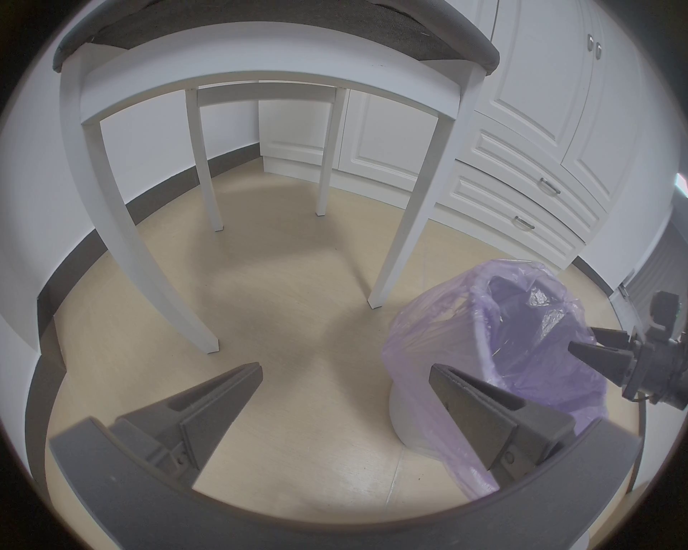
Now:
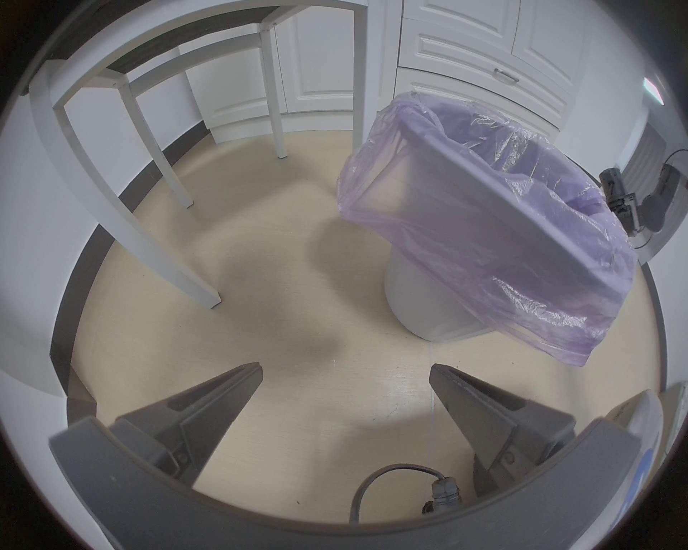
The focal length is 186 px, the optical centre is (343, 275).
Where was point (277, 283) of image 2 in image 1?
[277, 355]
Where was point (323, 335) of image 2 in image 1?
[305, 421]
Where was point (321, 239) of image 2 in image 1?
[332, 324]
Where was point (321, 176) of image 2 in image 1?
[351, 250]
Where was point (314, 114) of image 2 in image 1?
[362, 179]
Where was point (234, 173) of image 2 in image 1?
[270, 213]
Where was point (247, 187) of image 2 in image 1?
[278, 236]
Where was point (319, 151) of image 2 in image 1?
[356, 220]
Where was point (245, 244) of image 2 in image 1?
[259, 300]
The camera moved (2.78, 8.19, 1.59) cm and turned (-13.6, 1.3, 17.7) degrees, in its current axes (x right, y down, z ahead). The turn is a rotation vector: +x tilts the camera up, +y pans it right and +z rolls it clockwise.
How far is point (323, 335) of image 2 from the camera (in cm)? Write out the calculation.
In image 1: (305, 421)
Lens distortion: too large to triangulate
Depth by eye ≈ 26.4 cm
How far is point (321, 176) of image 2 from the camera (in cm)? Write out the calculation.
In image 1: (351, 250)
Lens distortion: too large to triangulate
Depth by eye ≈ 45.9 cm
